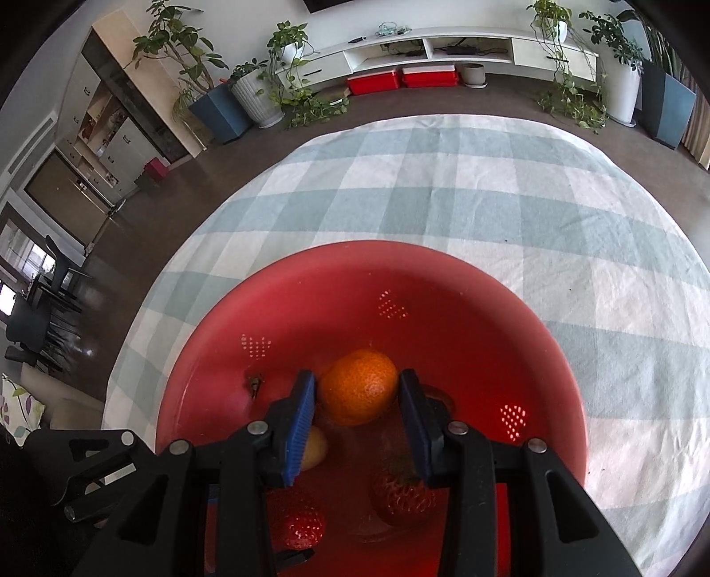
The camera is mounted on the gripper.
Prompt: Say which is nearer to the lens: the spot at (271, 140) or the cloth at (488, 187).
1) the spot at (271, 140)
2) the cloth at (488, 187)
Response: 2

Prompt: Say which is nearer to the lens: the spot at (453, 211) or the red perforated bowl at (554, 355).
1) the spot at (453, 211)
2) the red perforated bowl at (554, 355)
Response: 2

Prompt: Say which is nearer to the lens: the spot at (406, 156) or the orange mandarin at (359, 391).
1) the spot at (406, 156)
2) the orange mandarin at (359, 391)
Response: 2

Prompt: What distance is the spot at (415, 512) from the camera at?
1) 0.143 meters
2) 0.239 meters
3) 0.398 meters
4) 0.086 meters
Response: 4

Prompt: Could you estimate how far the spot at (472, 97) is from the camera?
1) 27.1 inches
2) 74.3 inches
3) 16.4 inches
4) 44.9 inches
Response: 4

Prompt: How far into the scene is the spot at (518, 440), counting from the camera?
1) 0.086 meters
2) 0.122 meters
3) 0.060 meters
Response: 1

